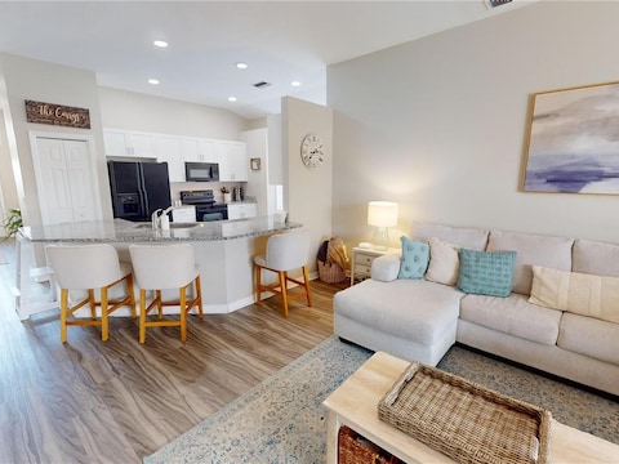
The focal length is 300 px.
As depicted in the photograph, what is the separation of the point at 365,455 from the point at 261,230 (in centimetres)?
209

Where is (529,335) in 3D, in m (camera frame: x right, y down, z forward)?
(1.48, 0.70, 2.03)

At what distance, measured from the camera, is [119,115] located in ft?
16.3

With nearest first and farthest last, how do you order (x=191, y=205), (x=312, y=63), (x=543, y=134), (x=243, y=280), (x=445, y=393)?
(x=445, y=393) < (x=543, y=134) < (x=243, y=280) < (x=312, y=63) < (x=191, y=205)

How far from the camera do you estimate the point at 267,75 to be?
4.16 m

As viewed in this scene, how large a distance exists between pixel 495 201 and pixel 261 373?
101 inches

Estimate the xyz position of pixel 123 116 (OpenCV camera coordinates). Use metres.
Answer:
(-3.11, -1.93, 5.02)

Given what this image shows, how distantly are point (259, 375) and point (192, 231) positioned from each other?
144cm

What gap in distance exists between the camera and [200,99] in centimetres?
558

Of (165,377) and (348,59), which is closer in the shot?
(165,377)

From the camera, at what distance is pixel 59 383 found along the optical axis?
6.78 ft

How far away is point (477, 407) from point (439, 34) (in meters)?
3.26

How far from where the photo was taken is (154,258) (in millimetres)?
2347

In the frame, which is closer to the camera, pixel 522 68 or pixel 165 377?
pixel 165 377

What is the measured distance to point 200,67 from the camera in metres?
3.89

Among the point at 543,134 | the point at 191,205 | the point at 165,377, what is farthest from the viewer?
the point at 191,205

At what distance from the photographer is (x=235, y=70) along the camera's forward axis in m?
3.98

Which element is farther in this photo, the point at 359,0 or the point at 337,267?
the point at 337,267

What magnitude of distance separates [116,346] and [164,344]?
38 centimetres

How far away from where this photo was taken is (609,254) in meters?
2.19

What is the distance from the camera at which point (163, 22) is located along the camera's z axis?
2.79 m

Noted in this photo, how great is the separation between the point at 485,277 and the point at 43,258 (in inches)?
205

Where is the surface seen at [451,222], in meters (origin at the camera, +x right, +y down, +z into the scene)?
(1.48, -0.10, 3.12)
